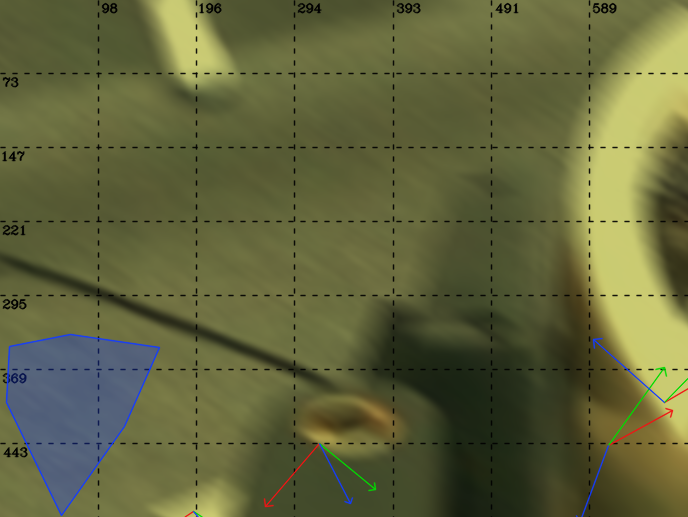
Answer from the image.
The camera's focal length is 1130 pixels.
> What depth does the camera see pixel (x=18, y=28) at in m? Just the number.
1.67
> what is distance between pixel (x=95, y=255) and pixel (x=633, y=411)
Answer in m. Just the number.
1.32
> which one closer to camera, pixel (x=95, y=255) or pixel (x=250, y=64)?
pixel (x=95, y=255)
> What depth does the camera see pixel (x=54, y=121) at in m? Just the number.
1.54
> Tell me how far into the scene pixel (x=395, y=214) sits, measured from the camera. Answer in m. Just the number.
1.38
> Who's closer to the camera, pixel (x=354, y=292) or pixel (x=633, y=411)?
pixel (x=633, y=411)
